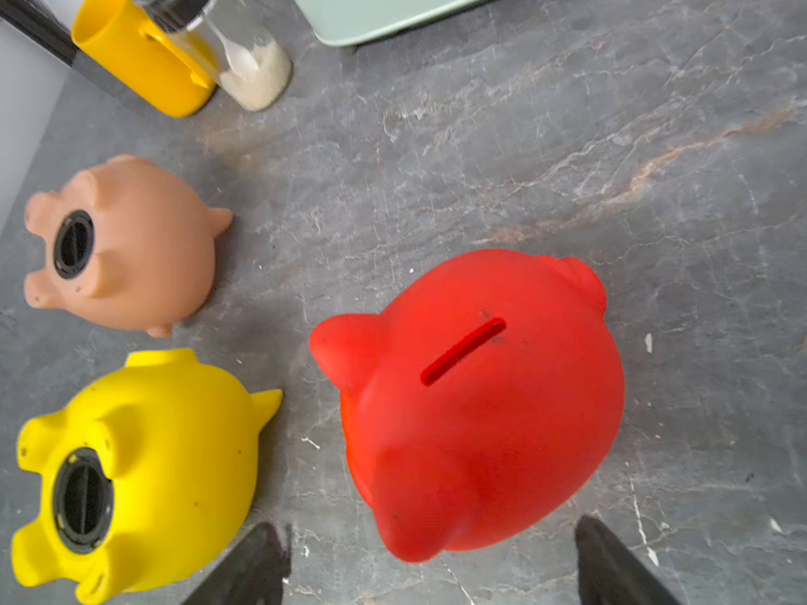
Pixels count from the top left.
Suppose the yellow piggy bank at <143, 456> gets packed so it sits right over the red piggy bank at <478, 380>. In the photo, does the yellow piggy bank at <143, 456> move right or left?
right
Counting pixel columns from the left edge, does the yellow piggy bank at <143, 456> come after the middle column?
no
